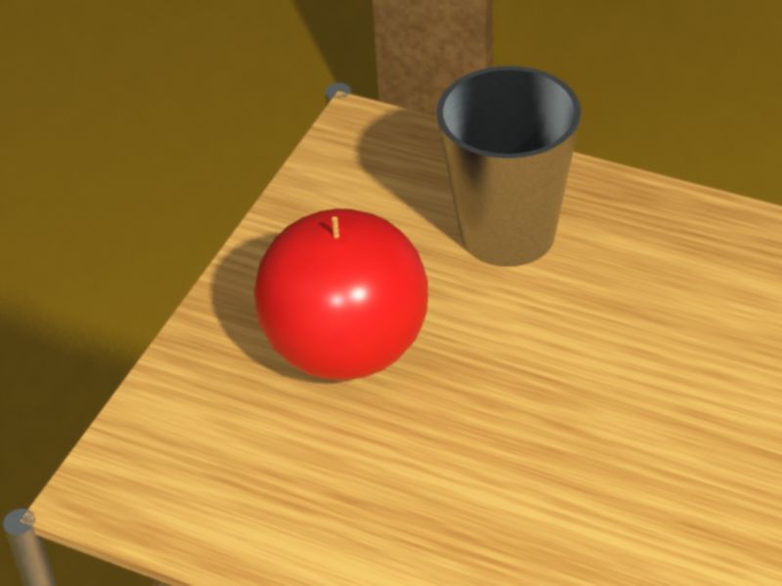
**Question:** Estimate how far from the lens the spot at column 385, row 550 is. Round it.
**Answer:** 0.7 m

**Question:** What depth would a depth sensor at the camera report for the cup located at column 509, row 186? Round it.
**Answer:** 0.8 m

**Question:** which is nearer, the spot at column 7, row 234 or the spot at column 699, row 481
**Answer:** the spot at column 699, row 481

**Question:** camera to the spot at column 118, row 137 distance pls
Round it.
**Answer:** 2.8 m

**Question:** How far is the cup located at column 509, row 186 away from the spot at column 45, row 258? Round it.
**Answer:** 1.9 m

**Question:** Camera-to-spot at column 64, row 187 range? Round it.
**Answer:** 2.7 m

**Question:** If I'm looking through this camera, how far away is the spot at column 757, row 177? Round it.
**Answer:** 2.7 m

